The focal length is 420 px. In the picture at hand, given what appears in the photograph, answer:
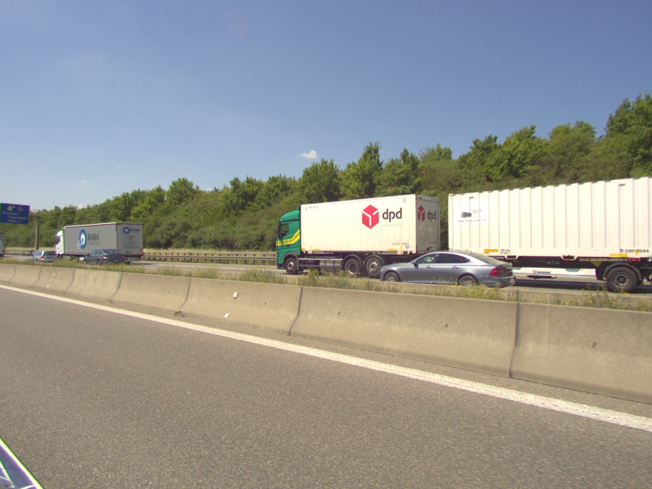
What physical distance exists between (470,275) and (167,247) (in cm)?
6242

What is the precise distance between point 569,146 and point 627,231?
3066cm

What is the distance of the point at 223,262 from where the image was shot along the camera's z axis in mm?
47098

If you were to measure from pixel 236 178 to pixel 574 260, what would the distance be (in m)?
56.6

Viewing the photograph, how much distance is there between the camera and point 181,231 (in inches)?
2587

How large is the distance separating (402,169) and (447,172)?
4954 millimetres

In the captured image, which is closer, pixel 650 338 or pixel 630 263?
pixel 650 338

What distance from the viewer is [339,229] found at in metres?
22.4

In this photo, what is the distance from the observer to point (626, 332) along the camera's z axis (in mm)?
4158

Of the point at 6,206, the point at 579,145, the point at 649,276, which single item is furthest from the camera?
the point at 6,206

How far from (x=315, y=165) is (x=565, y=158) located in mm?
30833

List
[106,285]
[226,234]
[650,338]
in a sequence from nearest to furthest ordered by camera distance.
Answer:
[650,338], [106,285], [226,234]

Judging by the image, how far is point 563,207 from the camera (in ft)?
50.6

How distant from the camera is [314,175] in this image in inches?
2224

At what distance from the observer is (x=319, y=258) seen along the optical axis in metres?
23.5

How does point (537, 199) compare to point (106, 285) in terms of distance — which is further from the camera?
point (537, 199)

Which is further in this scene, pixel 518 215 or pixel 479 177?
pixel 479 177

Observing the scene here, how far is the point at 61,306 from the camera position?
10.9m

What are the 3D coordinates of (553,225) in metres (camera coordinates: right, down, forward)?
(8.47, -0.68, 15.63)

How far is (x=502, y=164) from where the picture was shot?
40.3m

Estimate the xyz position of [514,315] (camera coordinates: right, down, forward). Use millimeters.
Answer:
(2183, 799, 4876)

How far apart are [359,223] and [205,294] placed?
13.5m

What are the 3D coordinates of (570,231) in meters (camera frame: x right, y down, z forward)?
(8.86, -0.47, 15.25)
